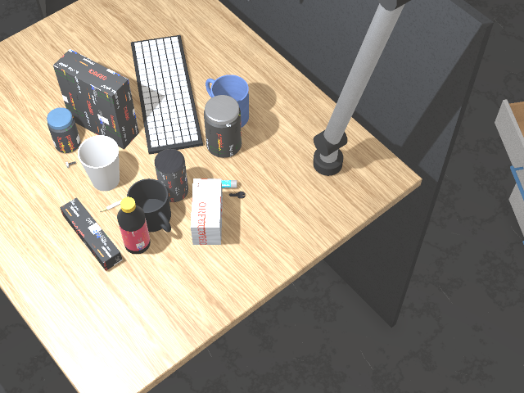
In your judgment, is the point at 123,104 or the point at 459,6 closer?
the point at 459,6

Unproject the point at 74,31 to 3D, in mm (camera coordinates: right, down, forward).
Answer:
(-490, -432, 2178)

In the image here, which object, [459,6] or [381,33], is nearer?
[381,33]

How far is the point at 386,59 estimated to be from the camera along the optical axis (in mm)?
1871

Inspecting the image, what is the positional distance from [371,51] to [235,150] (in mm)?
533

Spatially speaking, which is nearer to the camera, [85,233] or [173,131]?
[85,233]

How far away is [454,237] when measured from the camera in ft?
9.417

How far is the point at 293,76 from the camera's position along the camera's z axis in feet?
6.870

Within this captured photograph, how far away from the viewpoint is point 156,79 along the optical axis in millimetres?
2065

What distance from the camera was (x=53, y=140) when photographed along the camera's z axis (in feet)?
6.332

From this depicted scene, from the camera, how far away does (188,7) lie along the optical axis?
2.227m

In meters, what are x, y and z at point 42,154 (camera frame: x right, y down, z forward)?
(-0.518, -0.099, 1.960)

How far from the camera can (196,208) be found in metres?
1.790

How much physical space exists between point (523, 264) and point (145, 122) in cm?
148.1

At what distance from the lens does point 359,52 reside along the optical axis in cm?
153.6

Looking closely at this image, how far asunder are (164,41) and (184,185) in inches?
18.71

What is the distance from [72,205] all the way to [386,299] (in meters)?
1.145
